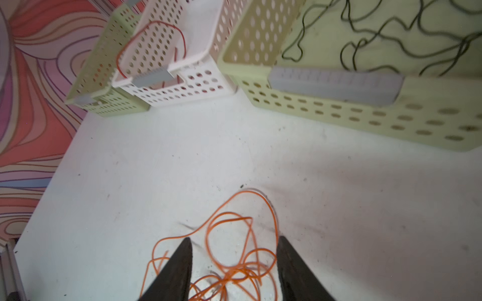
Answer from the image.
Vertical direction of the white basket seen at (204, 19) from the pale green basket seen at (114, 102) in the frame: up
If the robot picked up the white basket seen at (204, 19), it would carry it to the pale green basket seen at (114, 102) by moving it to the left in the frame.
